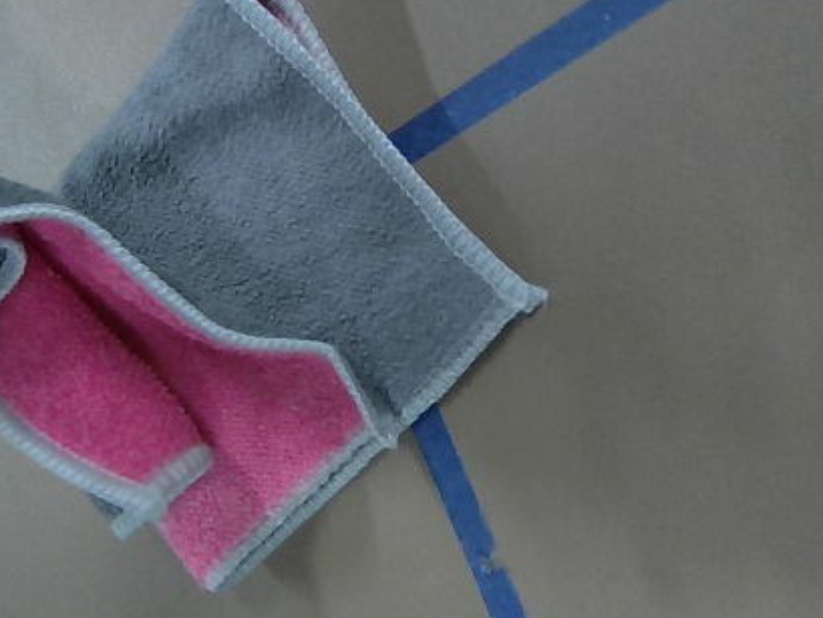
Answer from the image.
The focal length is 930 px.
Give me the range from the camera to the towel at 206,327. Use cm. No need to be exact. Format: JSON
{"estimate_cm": 23}
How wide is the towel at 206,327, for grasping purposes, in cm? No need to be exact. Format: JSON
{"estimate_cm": 12}
